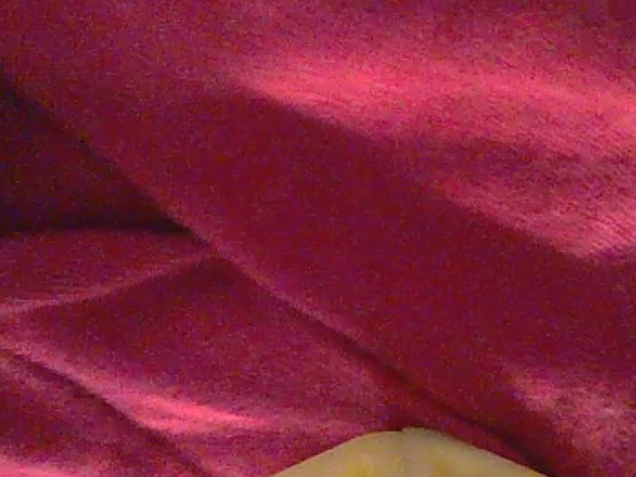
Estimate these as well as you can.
- Does pixel (136, 459) fall at a range of less than 50 mm from the camera? (Y/N)
- N
- Does pixel (382, 143) fall at a range of less than 50 mm from the camera? (Y/N)
- N
- Does pixel (552, 280) fall at a range of less than 48 mm from the camera? (Y/N)
- N
- Does pixel (474, 8) fall at a range of less than 43 mm from the camera? (Y/N)
- N
- Does pixel (198, 0) fall at a range of less than 60 mm from the camera? (Y/N)
- N
- Does pixel (225, 110) fall at a range of less than 40 mm from the camera? (Y/N)
- N
